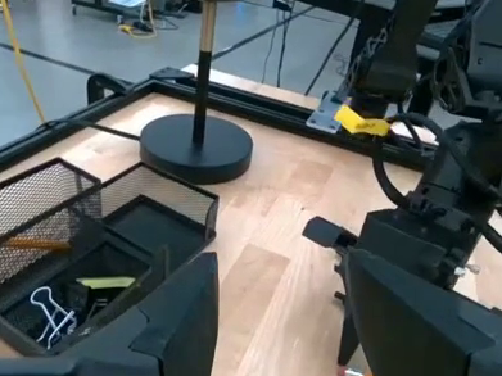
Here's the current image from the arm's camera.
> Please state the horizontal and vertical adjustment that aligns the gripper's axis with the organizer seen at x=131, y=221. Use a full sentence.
The gripper should go 5.1 inches to the left and 5.0 inches down.
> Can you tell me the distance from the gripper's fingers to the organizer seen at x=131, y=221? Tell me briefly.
14.1 inches, roughly.
